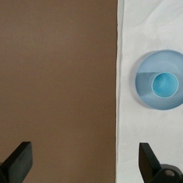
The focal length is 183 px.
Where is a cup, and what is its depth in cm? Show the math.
Pixel: (165, 85)
Edge pixels: (151, 85), (178, 85)
Span in pixels = 178 − 151 = 27 px
Physical span ≈ 8.8 cm
Depth = focal length × physical span / span in pixels = 183 × 8.8 / 27 = 59.6 cm
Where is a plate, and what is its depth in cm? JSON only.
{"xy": [182, 70], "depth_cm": 59.8}
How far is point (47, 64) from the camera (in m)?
0.600
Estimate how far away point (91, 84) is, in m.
0.611
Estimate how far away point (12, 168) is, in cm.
11.8
